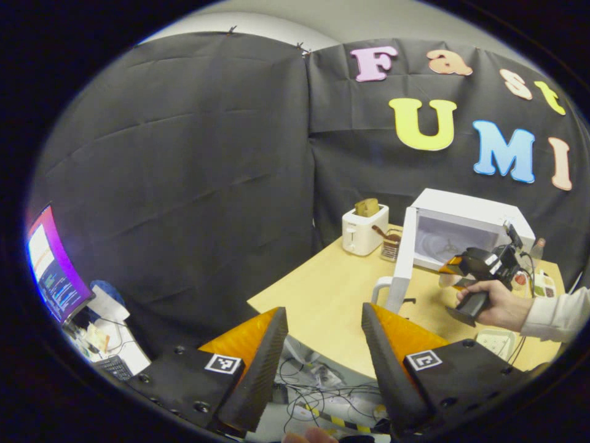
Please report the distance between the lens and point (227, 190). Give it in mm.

854 mm.

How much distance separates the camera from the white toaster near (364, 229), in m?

0.707 m.

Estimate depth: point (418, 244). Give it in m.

0.662 m.

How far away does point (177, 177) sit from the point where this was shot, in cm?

67.4 cm.

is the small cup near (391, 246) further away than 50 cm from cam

Yes.

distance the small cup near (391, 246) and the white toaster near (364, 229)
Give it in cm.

13.1 cm.

